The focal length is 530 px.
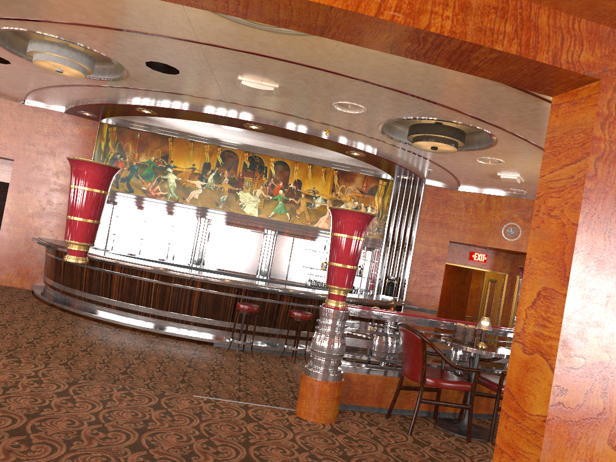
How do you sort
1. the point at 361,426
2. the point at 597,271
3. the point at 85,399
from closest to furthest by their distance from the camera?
the point at 597,271
the point at 85,399
the point at 361,426

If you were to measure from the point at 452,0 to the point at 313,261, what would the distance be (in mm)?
9880

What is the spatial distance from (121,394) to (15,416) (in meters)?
0.83

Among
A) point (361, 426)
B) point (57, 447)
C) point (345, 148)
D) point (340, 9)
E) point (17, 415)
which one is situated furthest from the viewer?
point (345, 148)

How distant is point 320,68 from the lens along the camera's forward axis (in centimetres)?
568

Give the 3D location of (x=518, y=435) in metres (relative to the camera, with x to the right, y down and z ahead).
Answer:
(0.81, 0.76, 2.05)

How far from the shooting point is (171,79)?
23.2 feet

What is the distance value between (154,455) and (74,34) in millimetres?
4979

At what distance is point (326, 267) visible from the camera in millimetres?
11476

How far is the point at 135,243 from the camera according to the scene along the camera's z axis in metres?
11.2

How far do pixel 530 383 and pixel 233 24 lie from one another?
13.6 ft

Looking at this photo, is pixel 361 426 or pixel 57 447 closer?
pixel 57 447

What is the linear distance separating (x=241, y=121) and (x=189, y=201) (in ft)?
10.3

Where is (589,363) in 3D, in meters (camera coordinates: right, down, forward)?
(1.04, 0.46, 1.97)

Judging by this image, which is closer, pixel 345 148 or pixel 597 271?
pixel 597 271

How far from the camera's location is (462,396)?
4.87 metres

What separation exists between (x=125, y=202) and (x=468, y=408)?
8.65 metres

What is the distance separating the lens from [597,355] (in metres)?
1.98

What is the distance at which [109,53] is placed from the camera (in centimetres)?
648

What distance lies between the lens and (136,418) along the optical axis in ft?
11.2

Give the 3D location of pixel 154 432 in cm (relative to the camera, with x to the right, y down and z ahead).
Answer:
(-93, 118, 324)

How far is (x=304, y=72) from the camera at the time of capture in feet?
19.4

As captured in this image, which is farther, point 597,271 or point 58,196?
point 58,196
